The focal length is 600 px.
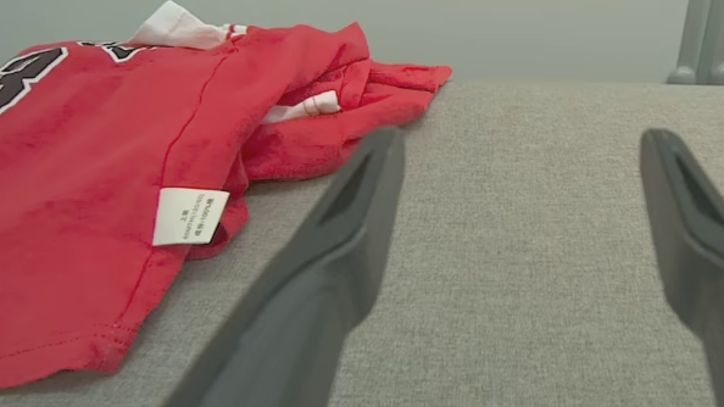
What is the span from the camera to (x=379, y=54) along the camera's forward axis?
0.713 m

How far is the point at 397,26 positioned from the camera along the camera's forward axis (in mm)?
690

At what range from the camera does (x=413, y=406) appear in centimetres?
22.8

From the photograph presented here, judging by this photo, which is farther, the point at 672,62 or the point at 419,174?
the point at 672,62

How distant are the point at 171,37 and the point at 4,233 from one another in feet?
0.562

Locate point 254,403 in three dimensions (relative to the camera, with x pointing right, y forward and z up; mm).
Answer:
(-11, 72, -21)

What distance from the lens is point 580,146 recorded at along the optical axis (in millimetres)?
343

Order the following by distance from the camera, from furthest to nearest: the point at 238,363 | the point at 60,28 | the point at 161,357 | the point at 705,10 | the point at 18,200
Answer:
the point at 60,28 > the point at 705,10 > the point at 18,200 > the point at 161,357 > the point at 238,363

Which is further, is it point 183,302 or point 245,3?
point 245,3

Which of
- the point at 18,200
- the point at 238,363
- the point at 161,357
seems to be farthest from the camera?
the point at 18,200

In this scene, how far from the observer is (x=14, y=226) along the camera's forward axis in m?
0.297

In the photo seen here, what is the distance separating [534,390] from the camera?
0.735 feet

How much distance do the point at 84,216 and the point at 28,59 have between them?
0.504 feet

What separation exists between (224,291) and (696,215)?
232 mm

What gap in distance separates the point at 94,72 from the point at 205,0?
362 millimetres

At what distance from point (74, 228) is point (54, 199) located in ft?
0.059

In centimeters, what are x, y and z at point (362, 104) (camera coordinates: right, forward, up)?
(0.1, 37.7, 6.2)

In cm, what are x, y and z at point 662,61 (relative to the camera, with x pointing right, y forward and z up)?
(37.1, 66.9, 17.4)

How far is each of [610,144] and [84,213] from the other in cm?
27.5

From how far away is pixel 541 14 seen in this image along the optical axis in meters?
0.654

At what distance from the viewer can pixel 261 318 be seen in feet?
0.260

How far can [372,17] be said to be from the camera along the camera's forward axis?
0.687 metres

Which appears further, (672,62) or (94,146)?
(672,62)
